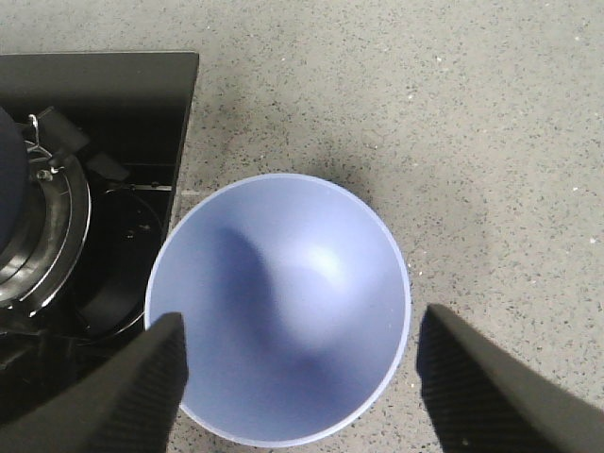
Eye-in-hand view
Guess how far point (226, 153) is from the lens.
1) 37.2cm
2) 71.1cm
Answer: 1
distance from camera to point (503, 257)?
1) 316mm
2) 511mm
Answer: 1
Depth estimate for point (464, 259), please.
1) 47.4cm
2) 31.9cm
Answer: 2
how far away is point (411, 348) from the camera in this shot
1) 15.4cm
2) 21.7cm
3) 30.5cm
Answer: 3
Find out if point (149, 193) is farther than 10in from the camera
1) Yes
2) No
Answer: 1
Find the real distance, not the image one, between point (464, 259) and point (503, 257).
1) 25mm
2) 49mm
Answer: 1
